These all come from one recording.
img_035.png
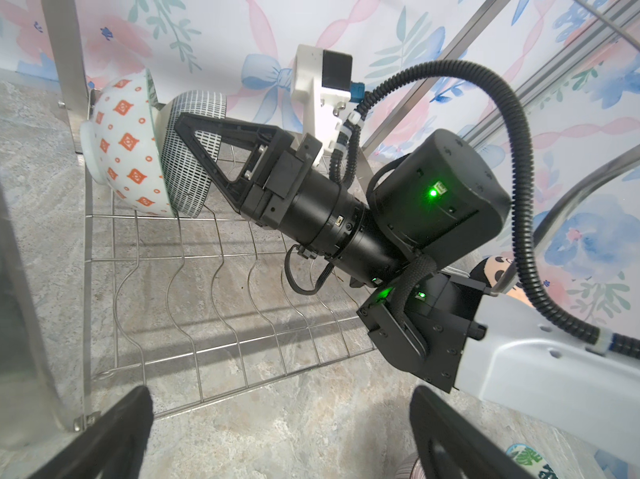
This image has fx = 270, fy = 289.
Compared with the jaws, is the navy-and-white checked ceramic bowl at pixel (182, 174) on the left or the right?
left
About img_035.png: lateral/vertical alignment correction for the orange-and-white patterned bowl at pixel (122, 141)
0.112 m left, 0.064 m up
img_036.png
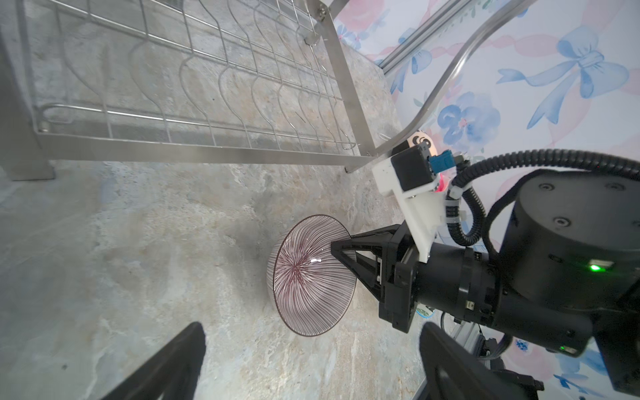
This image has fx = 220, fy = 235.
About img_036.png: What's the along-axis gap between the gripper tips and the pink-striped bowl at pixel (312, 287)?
about 0.137 m
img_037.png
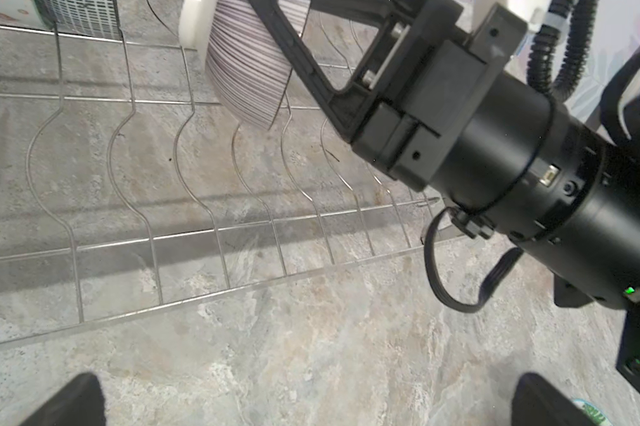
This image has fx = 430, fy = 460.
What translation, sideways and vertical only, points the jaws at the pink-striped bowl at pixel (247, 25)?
0.028 m left, 0.048 m up
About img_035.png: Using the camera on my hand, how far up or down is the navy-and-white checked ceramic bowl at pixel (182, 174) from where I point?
0.039 m up
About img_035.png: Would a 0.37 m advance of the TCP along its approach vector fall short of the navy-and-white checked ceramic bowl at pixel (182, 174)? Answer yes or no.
no
